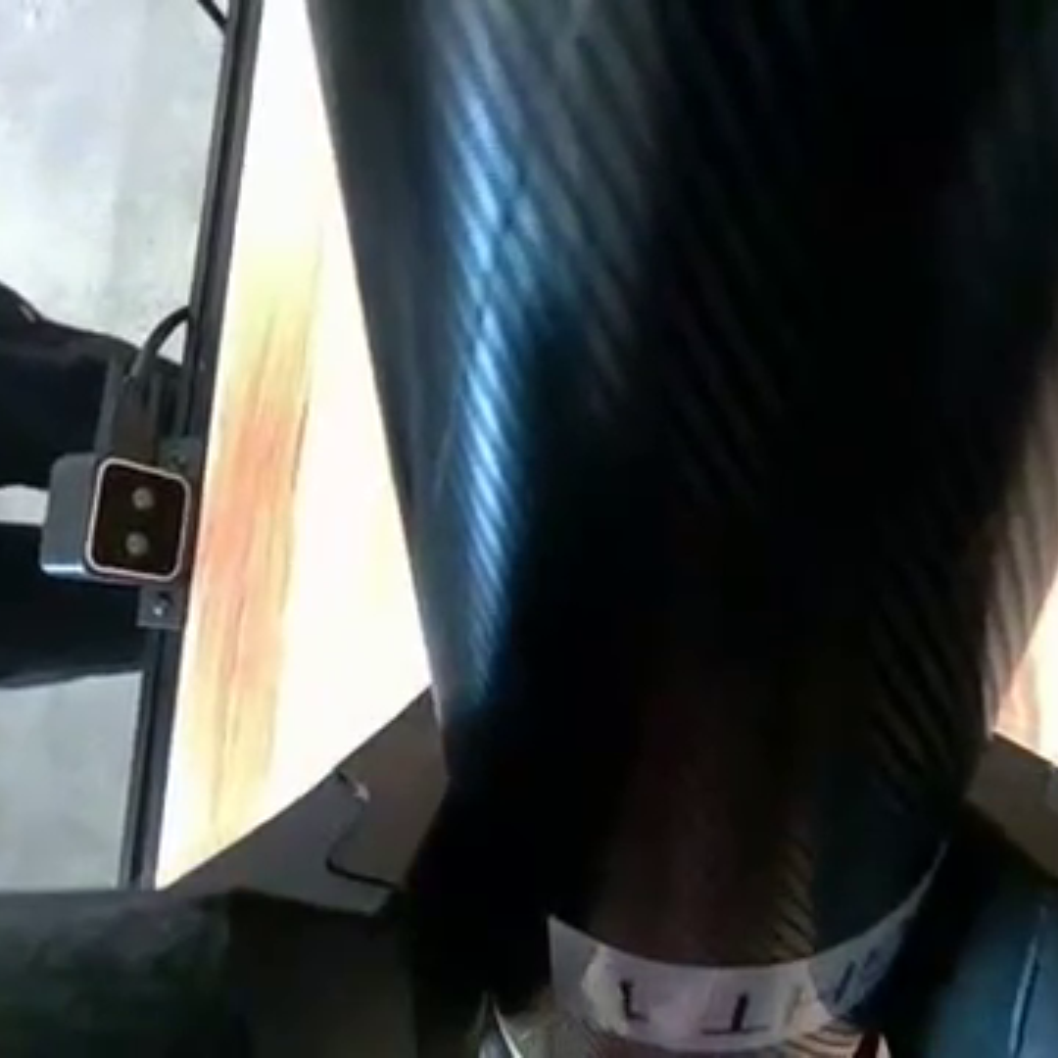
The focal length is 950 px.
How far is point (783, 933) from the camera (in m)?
0.065
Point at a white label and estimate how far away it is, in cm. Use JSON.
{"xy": [683, 1009], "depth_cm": 6.9}
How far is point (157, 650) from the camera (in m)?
0.393
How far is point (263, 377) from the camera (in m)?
0.397
